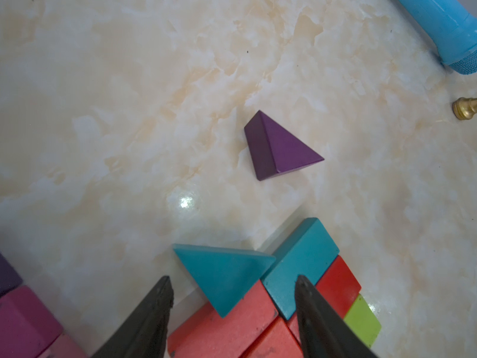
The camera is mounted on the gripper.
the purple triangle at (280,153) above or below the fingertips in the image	above
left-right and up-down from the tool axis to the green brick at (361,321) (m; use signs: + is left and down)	(-0.09, +0.07)
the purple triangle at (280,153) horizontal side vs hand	right
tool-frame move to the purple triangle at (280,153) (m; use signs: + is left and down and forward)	(-0.03, -0.04, +0.06)
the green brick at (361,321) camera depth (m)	0.14
